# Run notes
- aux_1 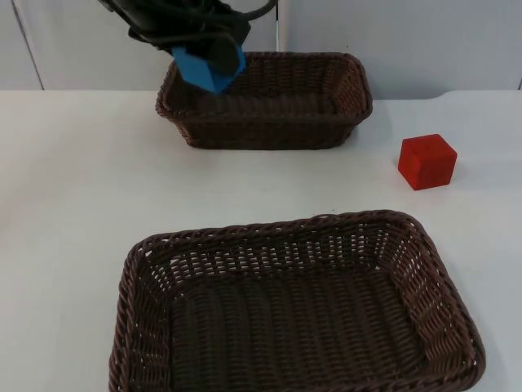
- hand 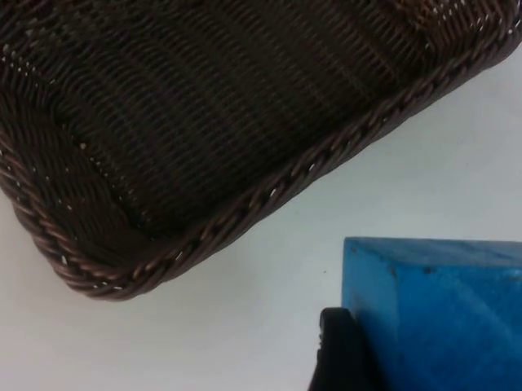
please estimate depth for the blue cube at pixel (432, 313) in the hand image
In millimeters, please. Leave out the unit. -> 92
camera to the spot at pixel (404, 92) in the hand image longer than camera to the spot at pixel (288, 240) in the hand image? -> Nope.
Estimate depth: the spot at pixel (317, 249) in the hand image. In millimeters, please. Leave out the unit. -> 316
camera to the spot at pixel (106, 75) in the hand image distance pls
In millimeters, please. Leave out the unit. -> 331
